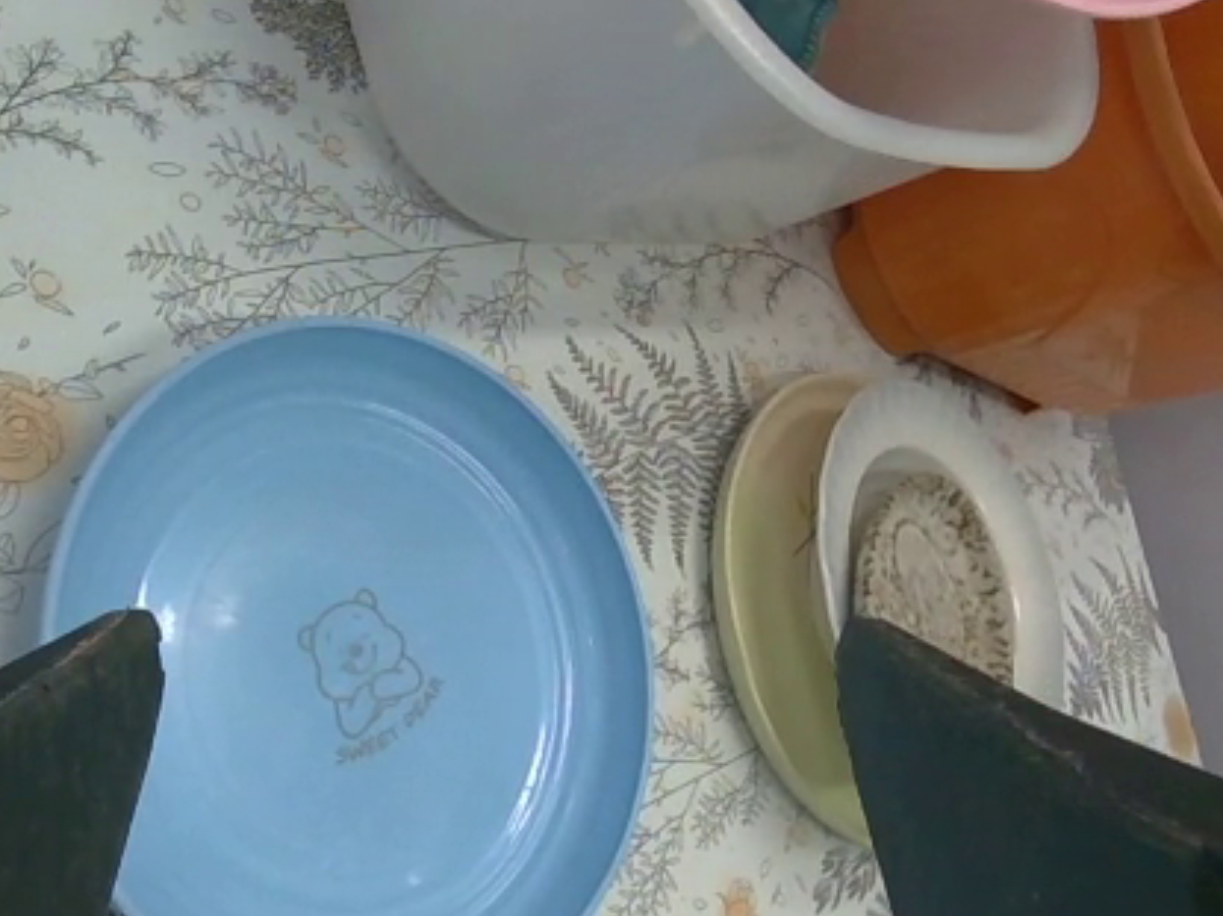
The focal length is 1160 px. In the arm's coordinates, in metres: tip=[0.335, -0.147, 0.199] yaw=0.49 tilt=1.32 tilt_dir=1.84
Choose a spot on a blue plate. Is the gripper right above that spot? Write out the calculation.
Blue plate: pixel (349, 673)
Going straight down, the gripper lands at: (22, 775)
Offset right in the image ~ 0.086 m
Offset up in the image ~ 0.037 m
Image right, in the arm's axes = (cos(yaw), sin(yaw)) = (cos(0.49), sin(0.49)) = (0.882, 0.471)
Image up, in the arm's axes = (-sin(yaw), cos(yaw)) = (-0.471, 0.882)
Move = offset right * image right + offset up * image up = 0.086 * (0.882, 0.471) + 0.037 * (-0.471, 0.882) = (0.058, 0.073) m
Goal = tip + move = (0.335, -0.147) + (0.058, 0.073) = (0.393, -0.074) m
Length of the move = sqrt(0.058**2 + 0.073**2) = 0.093 m
Lined up (within 0.02 m)? 0.093 >= 0.02, so no
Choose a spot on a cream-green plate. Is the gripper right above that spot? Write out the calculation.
Cream-green plate: pixel (767, 614)
Going straight down, the gripper lands at: (22, 775)
Offset right in the image ~ 0.273 m
Offset up in the image ~ 0.087 m
Image right, in the arm's axes = (cos(yaw), sin(yaw)) = (cos(0.49), sin(0.49)) = (0.882, 0.471)
Image up, in the arm's axes = (-sin(yaw), cos(yaw)) = (-0.471, 0.882)
Move = offset right * image right + offset up * image up = 0.273 * (0.882, 0.471) + 0.087 * (-0.471, 0.882) = (0.200, 0.205) m
Goal = tip + move = (0.335, -0.147) + (0.200, 0.205) = (0.535, 0.058) m
Length of the move = sqrt(0.200**2 + 0.205**2) = 0.286 m
Lined up (within 0.02 m)? 0.286 >= 0.02, so no
